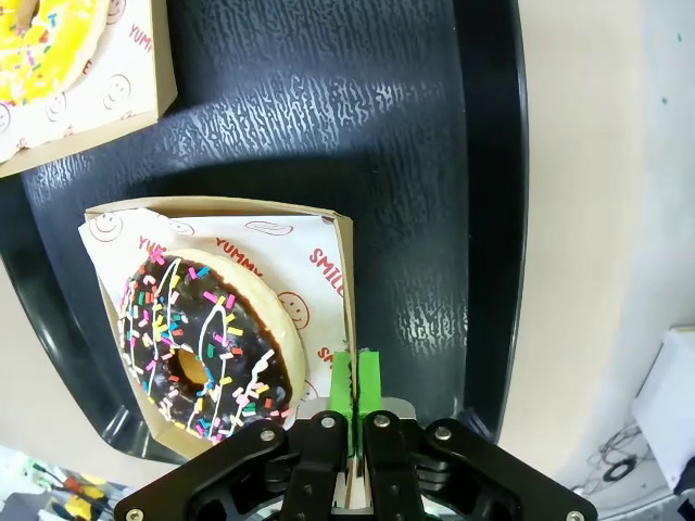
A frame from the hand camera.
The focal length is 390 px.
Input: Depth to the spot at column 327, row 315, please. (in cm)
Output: Roughly 15.2 cm.
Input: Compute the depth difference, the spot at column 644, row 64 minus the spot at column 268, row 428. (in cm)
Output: Roughly 3.6 cm.
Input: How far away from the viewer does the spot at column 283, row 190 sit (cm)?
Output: Roughly 17.5 cm.
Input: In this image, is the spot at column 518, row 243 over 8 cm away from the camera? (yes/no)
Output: Yes.
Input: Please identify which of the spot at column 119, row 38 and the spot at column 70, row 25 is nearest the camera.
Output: The spot at column 70, row 25.
